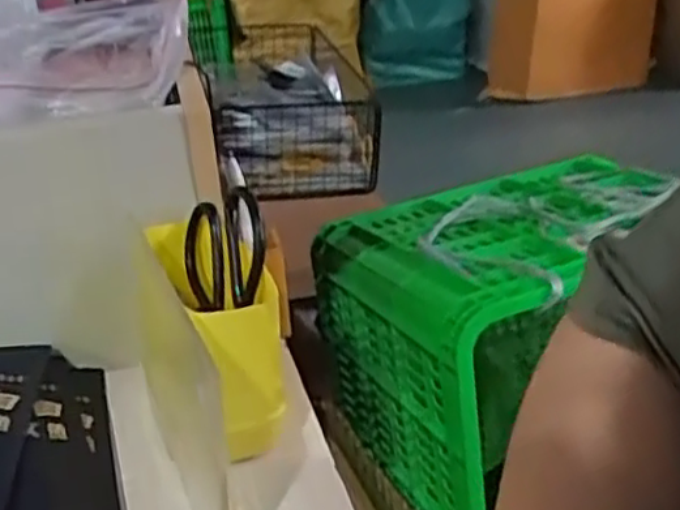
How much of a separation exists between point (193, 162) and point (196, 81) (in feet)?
0.367

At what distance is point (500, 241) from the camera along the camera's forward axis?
33.43 inches

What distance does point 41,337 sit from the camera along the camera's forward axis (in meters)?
0.633

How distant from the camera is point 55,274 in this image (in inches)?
23.69

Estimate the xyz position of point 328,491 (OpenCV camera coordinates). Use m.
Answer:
(-0.008, 0.148, 0.542)

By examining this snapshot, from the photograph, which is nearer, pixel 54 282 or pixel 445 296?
pixel 54 282

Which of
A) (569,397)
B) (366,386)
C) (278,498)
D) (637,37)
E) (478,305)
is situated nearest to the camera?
(569,397)

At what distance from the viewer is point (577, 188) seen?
0.972 m

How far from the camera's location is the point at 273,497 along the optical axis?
550mm

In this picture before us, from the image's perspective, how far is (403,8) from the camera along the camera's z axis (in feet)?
8.025

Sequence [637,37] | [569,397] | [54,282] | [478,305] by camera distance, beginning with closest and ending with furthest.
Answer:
[569,397], [54,282], [478,305], [637,37]

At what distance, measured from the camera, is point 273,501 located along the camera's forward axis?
54.7 centimetres

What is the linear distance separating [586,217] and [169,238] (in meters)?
0.444

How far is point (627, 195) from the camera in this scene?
0.883 metres

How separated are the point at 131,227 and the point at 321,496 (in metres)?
0.226

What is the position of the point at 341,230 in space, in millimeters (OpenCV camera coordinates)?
(1, -27, 948)

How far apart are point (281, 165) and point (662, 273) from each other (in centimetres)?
43.5

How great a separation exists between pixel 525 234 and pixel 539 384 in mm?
494

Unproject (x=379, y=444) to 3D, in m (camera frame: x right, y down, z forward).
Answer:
(0.042, 0.206, 0.948)

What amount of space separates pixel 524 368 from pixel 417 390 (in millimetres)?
349

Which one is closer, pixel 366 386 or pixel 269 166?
pixel 269 166

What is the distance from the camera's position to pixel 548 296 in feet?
2.323

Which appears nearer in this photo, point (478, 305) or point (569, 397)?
point (569, 397)
